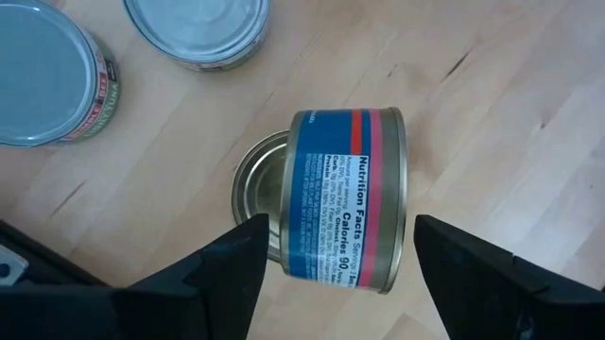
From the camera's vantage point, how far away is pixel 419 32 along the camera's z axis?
0.719ft

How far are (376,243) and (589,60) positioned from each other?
26.0 centimetres

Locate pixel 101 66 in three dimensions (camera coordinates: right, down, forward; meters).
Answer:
(-0.119, -0.062, 0.177)

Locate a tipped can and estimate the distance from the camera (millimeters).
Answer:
[345,197], 106 millimeters

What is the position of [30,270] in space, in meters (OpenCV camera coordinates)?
(-0.176, 0.063, 0.194)

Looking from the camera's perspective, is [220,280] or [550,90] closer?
[220,280]

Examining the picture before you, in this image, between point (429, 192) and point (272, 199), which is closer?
point (272, 199)

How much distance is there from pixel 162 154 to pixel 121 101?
43mm

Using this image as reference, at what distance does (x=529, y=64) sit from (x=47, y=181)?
1.176 ft

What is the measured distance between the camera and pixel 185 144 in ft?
0.693

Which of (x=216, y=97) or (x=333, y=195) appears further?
(x=216, y=97)

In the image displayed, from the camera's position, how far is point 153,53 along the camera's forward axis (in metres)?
0.202

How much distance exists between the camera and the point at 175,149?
0.211 meters

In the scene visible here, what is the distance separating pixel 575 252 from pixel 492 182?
0.101 m

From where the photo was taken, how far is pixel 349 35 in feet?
0.702

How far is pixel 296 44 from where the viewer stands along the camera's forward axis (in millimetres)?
211

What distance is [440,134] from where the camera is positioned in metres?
0.230

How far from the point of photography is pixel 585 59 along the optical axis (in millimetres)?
236
